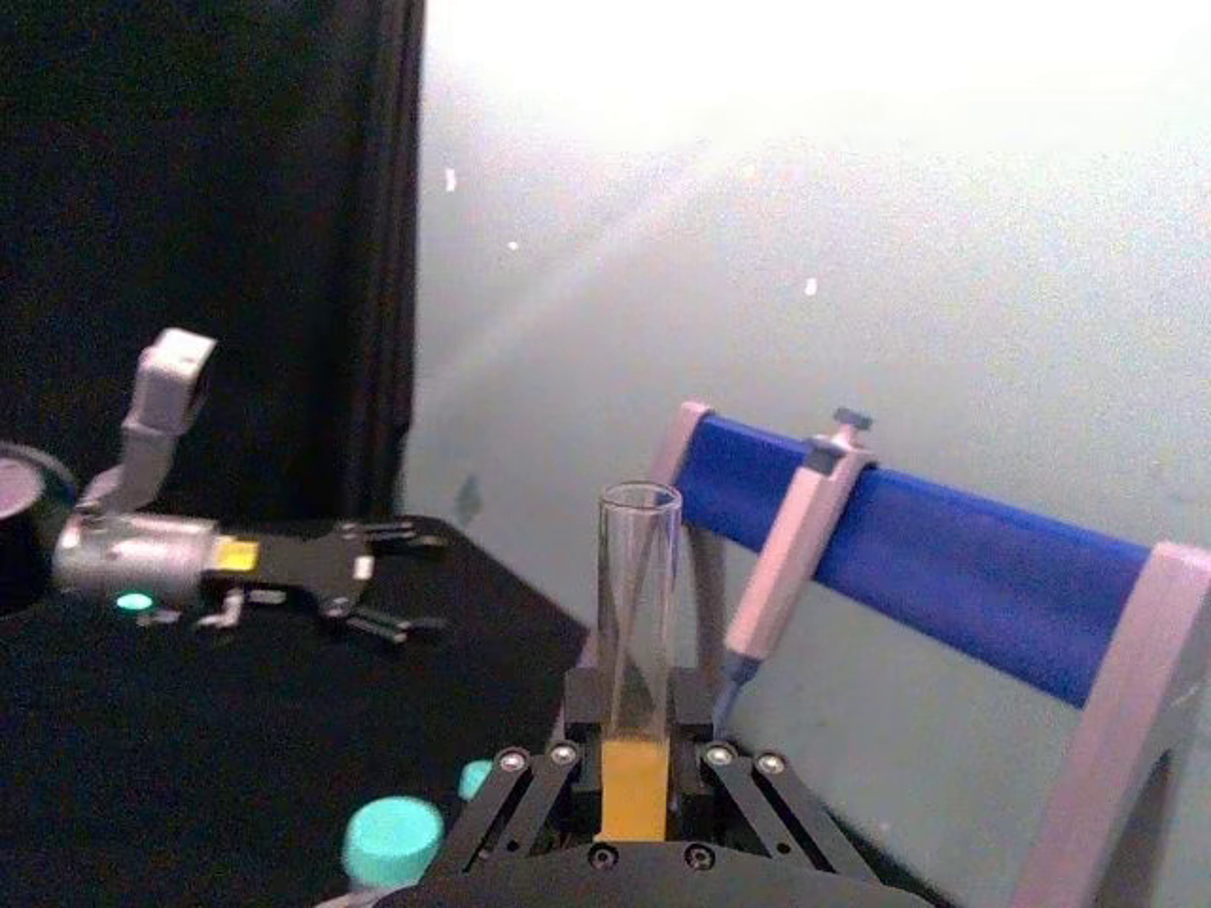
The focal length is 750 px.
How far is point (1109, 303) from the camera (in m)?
0.387
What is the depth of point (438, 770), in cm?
50.5
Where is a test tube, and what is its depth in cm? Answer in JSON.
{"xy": [640, 511], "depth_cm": 13.7}
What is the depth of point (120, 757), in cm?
47.0
